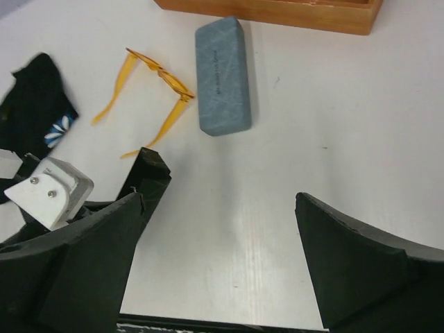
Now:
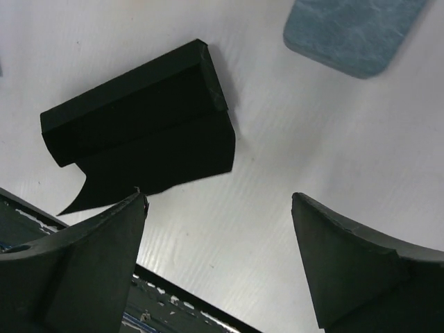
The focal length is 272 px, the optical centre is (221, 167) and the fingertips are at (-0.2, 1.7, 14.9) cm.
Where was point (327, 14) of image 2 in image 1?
[211, 113]
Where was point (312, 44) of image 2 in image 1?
[212, 125]
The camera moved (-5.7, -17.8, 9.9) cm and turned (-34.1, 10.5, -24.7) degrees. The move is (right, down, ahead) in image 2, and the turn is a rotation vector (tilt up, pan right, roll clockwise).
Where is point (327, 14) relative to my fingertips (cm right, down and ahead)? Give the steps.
Match in image 1: (211, 113)
Lens distortion: small
Corrected for the turn = (211, 113) rotated by (34.1, -10.5, 24.7) degrees = (225, -118)
Disparity in y = -118 − 14 = -132 px
Pixels from centre = -118 − 167 = -285 px
Depth = (focal length × move down − pixels from centre × move ahead) / disparity = (272 × (-17.8) − (-285) × 9.9) / (-132) = (-4841.6 − (-2821.5)) / (-132) = -2020.1 / (-132) = 15.3 cm
Right of the camera = (x − centre x) × depth / focal length = (327 − 221) × 15.3 / 272 = 6.0 cm
Down from the camera = (y − centre y) × depth / focal length = (14 − 167) × 15.3 / 272 = -8.6 cm
Offset = (right, down, depth) − fingertips = (6.0, -8.6, 15.3) − (-0.2, 1.7, 14.9) = (6.2, -10.3, 0.4) cm
Would the fingertips close on that exact spot? no
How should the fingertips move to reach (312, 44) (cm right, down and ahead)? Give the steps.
Match in image 1: (212, 125)
Lens distortion: small
Corrected for the turn = (212, 125) rotated by (34.1, -10.5, 24.7) degrees = (219, -96)
Disparity in y = -96 − 44 = -140 px
Pixels from centre = -96 − 167 = -263 px
Depth = (focal length × move down − pixels from centre × move ahead) / disparity = (272 × (-17.8) − (-263) × 9.9) / (-140) = (-4841.6 − (-2603.7)) / (-140) = -2237.9 / (-140) = 16.0 cm
Right of the camera = (x − centre x) × depth / focal length = (312 − 221) × 16.0 / 272 = 5.4 cm
Down from the camera = (y − centre y) × depth / focal length = (44 − 167) × 16.0 / 272 = -7.2 cm
Offset = (right, down, depth) − fingertips = (5.4, -7.2, 16.0) − (-0.2, 1.7, 14.9) = (5.6, -8.9, 1.1) cm
Would the fingertips close on that exact spot? no
